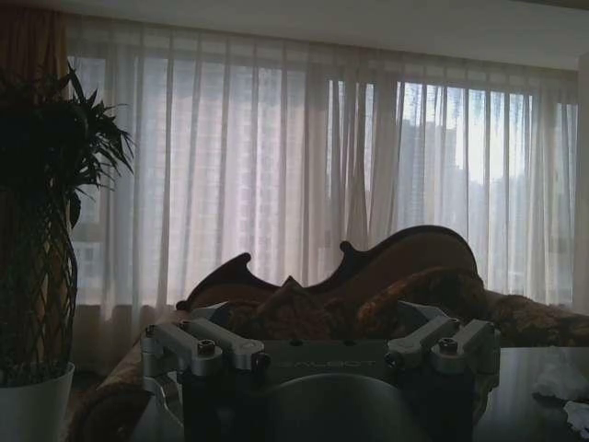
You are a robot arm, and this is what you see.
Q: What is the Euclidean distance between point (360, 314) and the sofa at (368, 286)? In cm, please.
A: 22 cm.
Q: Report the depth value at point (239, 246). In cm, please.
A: 248 cm.
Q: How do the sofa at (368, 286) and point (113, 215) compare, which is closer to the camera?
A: The sofa at (368, 286).
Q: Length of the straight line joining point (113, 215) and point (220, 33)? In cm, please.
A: 141 cm.
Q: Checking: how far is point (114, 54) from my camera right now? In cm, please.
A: 237 cm.
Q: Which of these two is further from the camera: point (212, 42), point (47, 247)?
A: Point (212, 42).
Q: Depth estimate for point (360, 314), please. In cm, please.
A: 176 cm.
